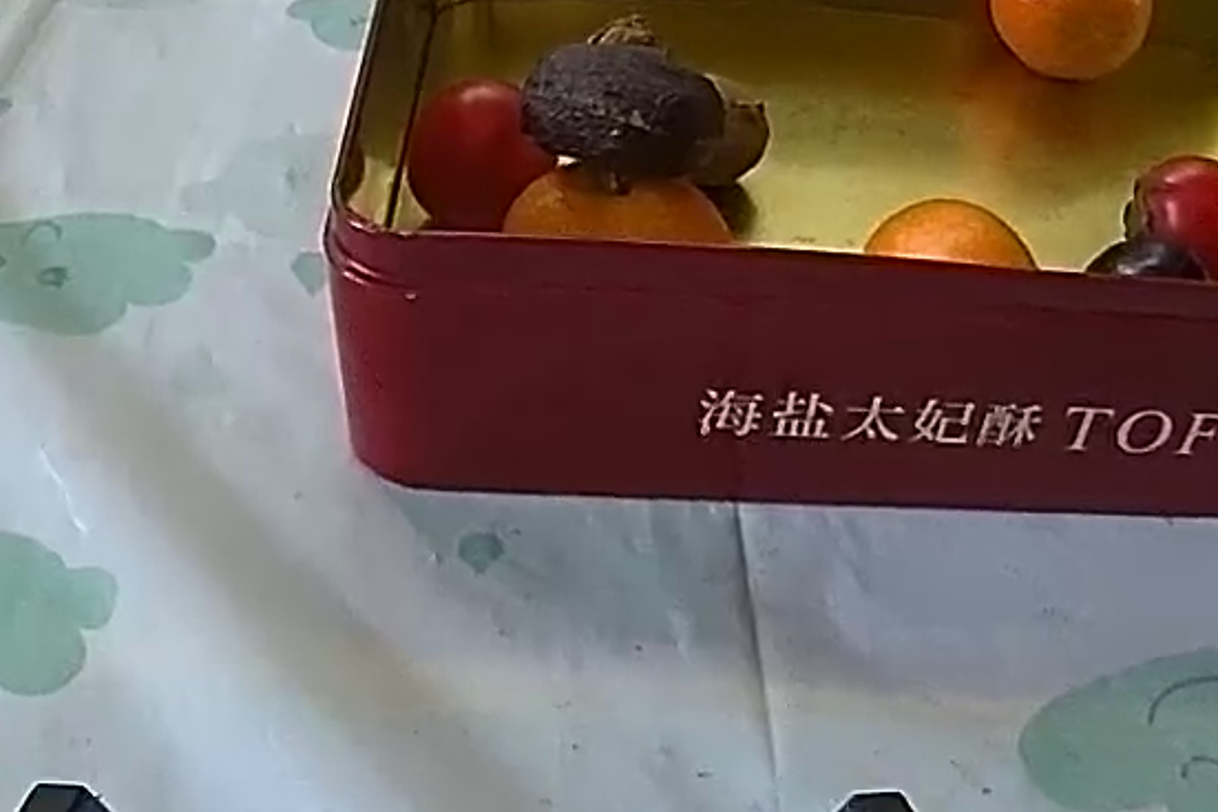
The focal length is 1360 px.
Query: If a cursor that belongs on the round orange at x=1075, y=1 sat on the dark wrinkly fruit at x=633, y=111 instead, which way would it be off, left or right?
Result: left
Query: Reading the image from its top edge downward, does the small red fruit at x=474, y=160 come after the round orange at x=1075, y=1?
Result: yes
Query: Would the left-right distance between the small red fruit at x=474, y=160 and the round orange at x=1075, y=1 start shrinking if the small red fruit at x=474, y=160 rolled toward the right of the picture?
Result: yes
Query: With y pointing up, when moving the mouse from the round orange at x=1075, y=1 to the small red fruit at x=474, y=160, is the vertical offset positive or negative?
Result: negative
